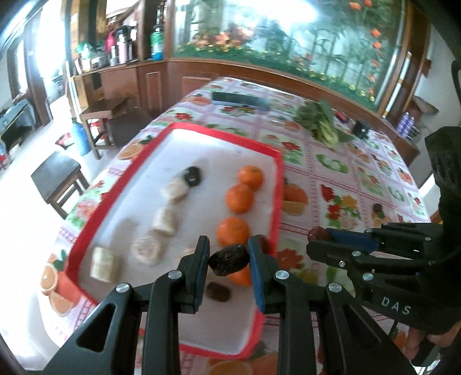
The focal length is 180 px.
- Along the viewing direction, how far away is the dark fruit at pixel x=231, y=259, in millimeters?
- 106 millimeters
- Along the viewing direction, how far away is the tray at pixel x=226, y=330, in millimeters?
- 133 millimeters
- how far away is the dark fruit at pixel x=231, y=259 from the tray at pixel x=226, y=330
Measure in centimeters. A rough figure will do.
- 9 centimeters
